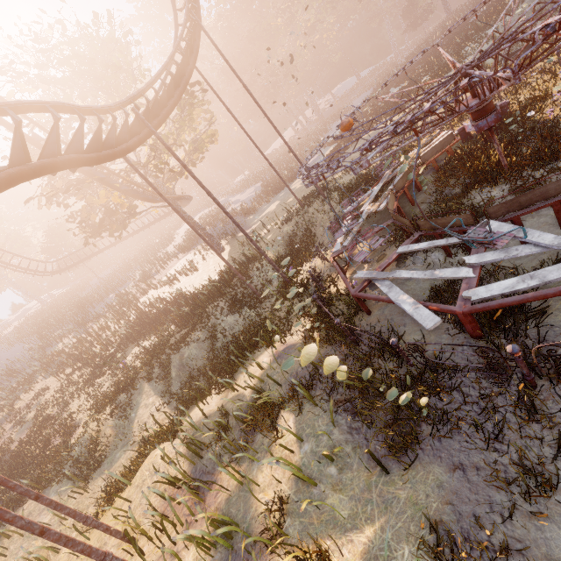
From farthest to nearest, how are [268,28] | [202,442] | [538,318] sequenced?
[268,28], [202,442], [538,318]

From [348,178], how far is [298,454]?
16.8 m

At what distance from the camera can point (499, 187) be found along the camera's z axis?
8312 mm

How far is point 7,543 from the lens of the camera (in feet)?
36.0

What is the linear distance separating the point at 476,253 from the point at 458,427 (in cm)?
360

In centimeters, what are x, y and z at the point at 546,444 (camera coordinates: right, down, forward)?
(376, 232, 396)

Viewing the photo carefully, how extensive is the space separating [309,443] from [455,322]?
4.29m

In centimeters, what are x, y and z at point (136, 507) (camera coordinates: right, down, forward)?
(-438, 688, 852)

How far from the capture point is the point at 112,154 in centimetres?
972

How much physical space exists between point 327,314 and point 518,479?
21.5ft

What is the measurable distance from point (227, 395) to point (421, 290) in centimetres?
795

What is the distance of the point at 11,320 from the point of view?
211ft

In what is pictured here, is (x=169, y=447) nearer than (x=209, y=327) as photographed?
Yes

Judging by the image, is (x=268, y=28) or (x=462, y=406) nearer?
(x=462, y=406)

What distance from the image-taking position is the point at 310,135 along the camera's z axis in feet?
181

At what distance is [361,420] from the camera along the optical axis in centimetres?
648

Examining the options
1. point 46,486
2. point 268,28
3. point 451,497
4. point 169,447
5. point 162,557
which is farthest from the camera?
point 268,28

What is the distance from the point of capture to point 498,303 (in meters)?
4.96

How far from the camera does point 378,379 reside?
6312 mm

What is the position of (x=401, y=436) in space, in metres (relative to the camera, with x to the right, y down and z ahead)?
(2.28, 2.96, 5.30)

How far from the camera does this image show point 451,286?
24.8ft

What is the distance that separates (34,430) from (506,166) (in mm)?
26869

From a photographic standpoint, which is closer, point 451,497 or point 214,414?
point 451,497
